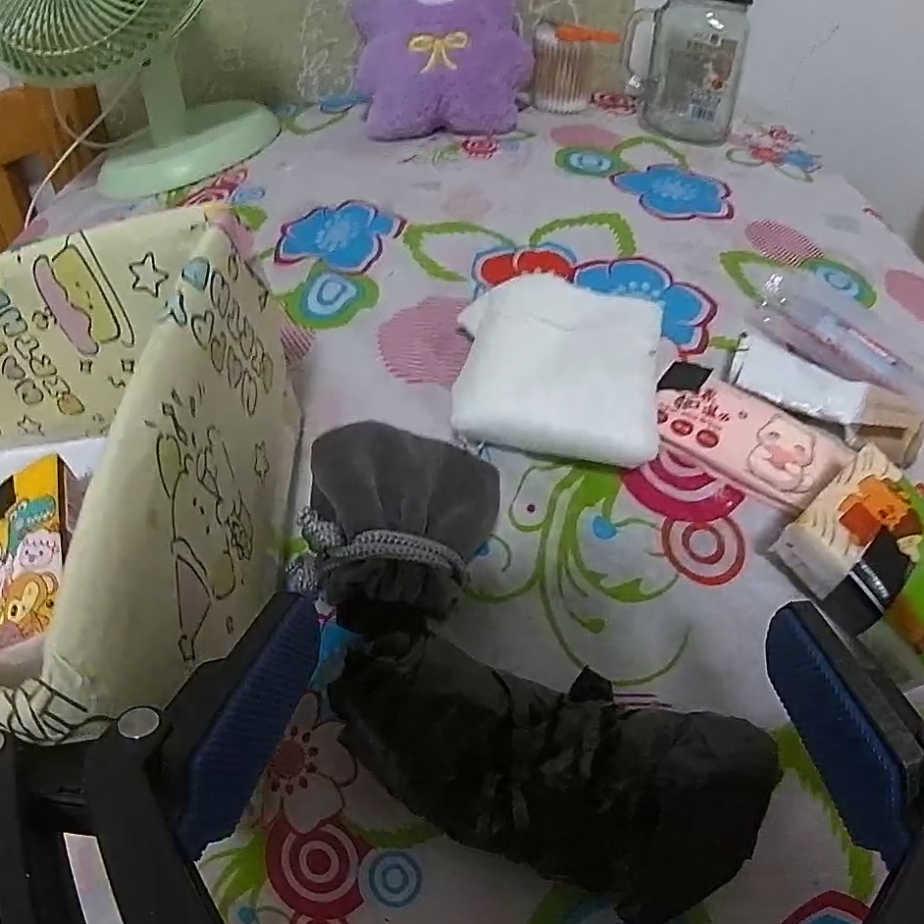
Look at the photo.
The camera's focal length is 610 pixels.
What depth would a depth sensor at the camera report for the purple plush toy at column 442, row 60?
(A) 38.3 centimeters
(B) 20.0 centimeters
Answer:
(A) 38.3 centimeters
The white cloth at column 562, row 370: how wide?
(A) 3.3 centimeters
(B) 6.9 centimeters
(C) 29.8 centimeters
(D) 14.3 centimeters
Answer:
(B) 6.9 centimeters
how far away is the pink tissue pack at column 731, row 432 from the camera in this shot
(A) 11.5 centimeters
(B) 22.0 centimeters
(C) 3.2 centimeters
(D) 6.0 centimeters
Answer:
(B) 22.0 centimeters
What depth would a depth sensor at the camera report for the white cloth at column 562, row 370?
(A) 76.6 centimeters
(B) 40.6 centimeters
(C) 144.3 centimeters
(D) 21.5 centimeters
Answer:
(D) 21.5 centimeters
